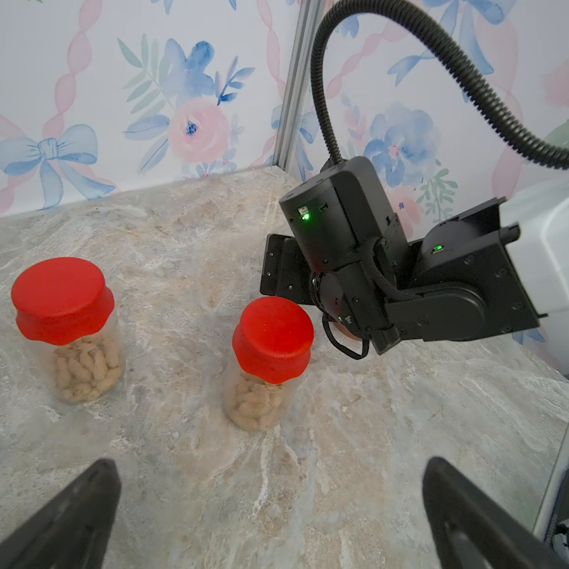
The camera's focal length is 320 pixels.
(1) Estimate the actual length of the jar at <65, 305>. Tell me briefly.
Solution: 5.1 inches.
